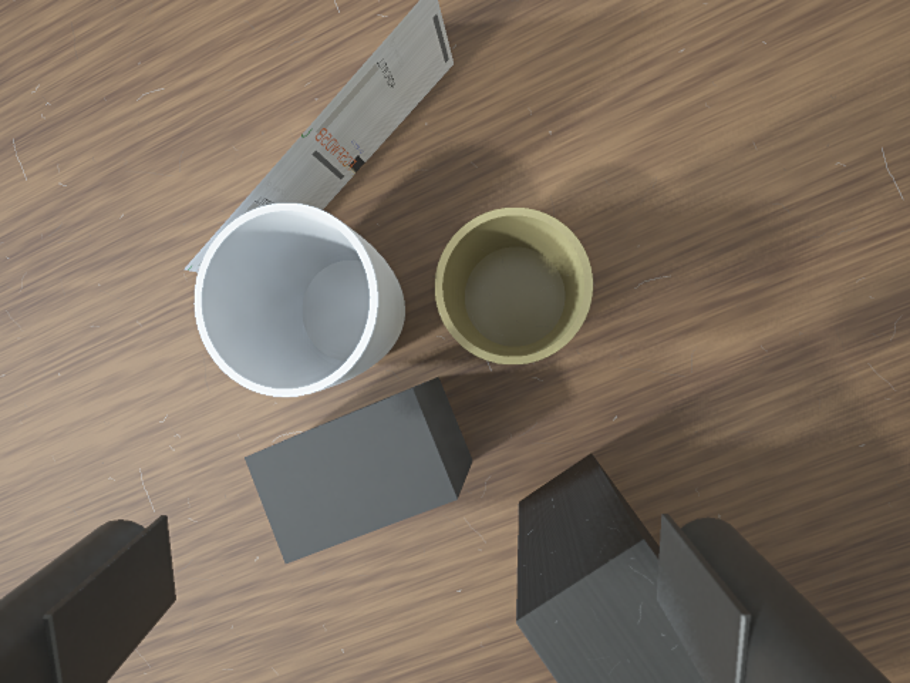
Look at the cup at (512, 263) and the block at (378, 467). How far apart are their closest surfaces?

19 mm

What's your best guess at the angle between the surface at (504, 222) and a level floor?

88°

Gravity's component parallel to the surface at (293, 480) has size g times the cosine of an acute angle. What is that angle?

90°

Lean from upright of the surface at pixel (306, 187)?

0°

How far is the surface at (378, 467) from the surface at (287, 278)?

82 mm

